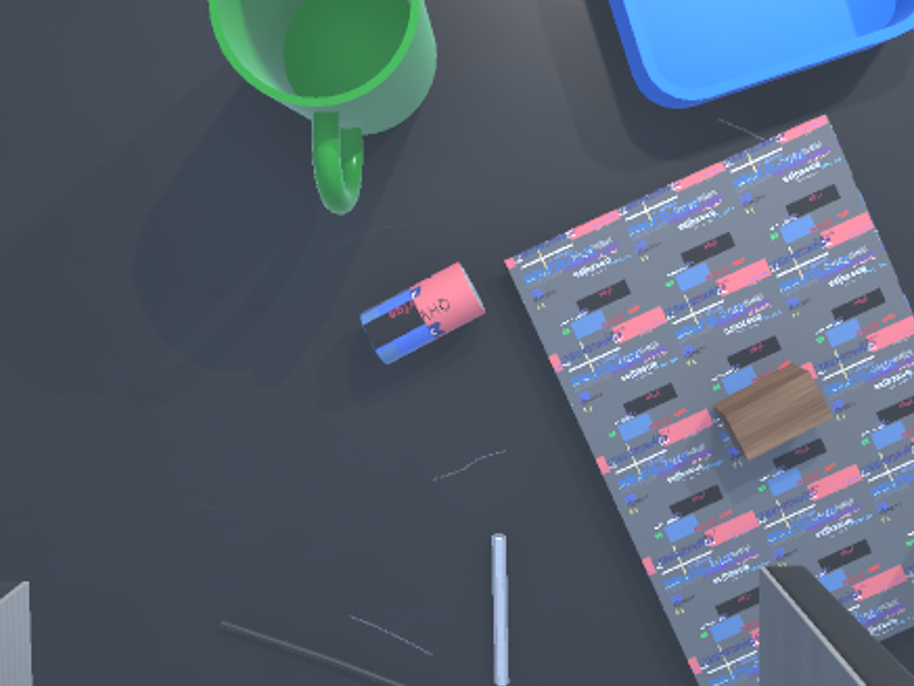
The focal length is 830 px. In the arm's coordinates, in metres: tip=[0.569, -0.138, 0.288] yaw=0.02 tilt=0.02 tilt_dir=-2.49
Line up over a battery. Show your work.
Battery: at (421, 314)
Spot straight below the gripper: (463, 328)
Gap right in the picture ≈ -0.017 m
Gap up in the picture ≈ 0.010 m
Picture right, in the arm's axes = (cos(yaw), sin(yaw)) = (cos(0.02), sin(0.02)) = (1.000, 0.020)
Picture up, in the arm's axes = (-sin(yaw), cos(yaw)) = (-0.020, 1.000)
Move = gap right · picture right + gap up · picture up = -0.017 · (1.000, 0.020) + 0.010 · (-0.020, 1.000) = (-0.017, 0.010) m
Goal = tip + move = (0.569, -0.138) + (-0.017, 0.010) = (0.552, -0.128) m
Length of the move = √((-0.017)² + 0.010²) = 0.01972 m
Lined up before the move (within 0.02 m)? 0.01972 < 0.02, so yes
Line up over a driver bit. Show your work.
Driver bit: at (500, 609)
Spot straight below the gripper: (463, 328)
Gap right in the picture ≈ 0.016 m
Gap up in the picture ≈ -0.130 m
Picture right, in the arm's axes = (cos(yaw), sin(yaw)) = (cos(0.02), sin(0.02)) = (1.000, 0.020)
Picture up, in the arm's axes = (-sin(yaw), cos(yaw)) = (-0.020, 1.000)
Move = gap right · picture right + gap up · picture up = 0.016 · (1.000, 0.020) + (-0.130) · (-0.020, 1.000) = (0.019, -0.130) m
Goal = tip + move = (0.569, -0.138) + (0.019, -0.130) = (0.588, -0.268) m
Length of the move = √(0.019² + (-0.130)²) = 0.131 m
Lined up before the move (within 0.02 m)? 0.131 ≥ 0.02, so no
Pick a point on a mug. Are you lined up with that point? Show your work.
Mug: at (325, 26)
Spot straight below the gripper: (463, 328)
Gap right in the picture ≈ -0.060 m
Gap up in the picture ≈ 0.139 m
Picture right, in the arm's axes = (cos(yaw), sin(yaw)) = (cos(0.02), sin(0.02)) = (1.000, 0.020)
Picture up, in the arm's axes = (-sin(yaw), cos(yaw)) = (-0.020, 1.000)
Move = gap right · picture right + gap up · picture up = -0.060 · (1.000, 0.020) + 0.139 · (-0.020, 1.000) = (-0.063, 0.138) m
Goal = tip + move = (0.569, -0.138) + (-0.063, 0.138) = (0.506, 0.000) m
Length of the move = √((-0.063)² + 0.138²) = 0.152 m
Lined up (within 0.02 m)? 0.152 ≥ 0.02, so no
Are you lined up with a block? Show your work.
Block: at (772, 410)
Spot straight below the gripper: (463, 328)
Gap right in the picture ≈ 0.134 m
Gap up in the picture ≈ -0.033 m
Picture right, in the arm's axes = (cos(yaw), sin(yaw)) = (cos(0.02), sin(0.02)) = (1.000, 0.020)
Picture up, in the arm's axes = (-sin(yaw), cos(yaw)) = (-0.020, 1.000)
Move = gap right · picture right + gap up · picture up = 0.134 · (1.000, 0.020) + (-0.033) · (-0.020, 1.000) = (0.135, -0.030) m
Goal = tip + move = (0.569, -0.138) + (0.135, -0.030) = (0.704, -0.168) m
Length of the move = √(0.135² + (-0.030)²) = 0.138 m
Lined up (within 0.02 m)? 0.138 ≥ 0.02, so no
